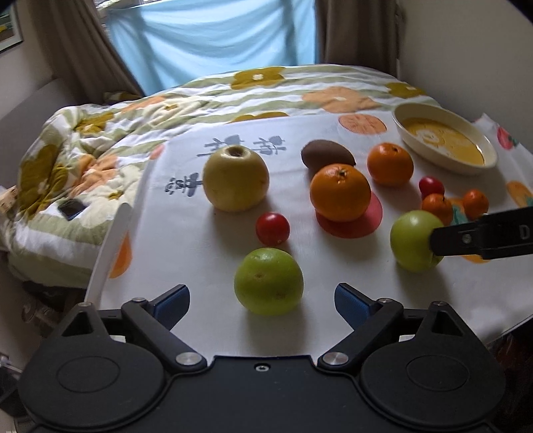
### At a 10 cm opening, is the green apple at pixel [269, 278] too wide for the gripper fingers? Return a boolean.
false

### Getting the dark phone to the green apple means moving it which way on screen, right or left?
right

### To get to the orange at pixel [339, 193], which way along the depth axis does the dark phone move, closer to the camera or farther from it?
closer

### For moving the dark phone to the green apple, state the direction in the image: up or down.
down

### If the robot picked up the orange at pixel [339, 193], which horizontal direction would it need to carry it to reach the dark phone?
left

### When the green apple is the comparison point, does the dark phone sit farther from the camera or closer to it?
farther

